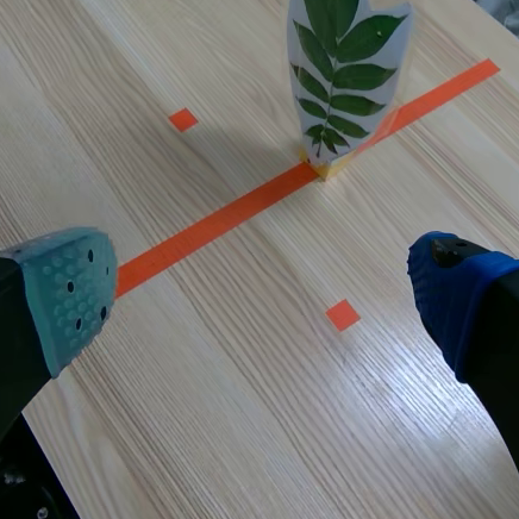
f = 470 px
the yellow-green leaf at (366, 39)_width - 1.9 cm.
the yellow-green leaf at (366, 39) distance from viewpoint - 26.9 cm.
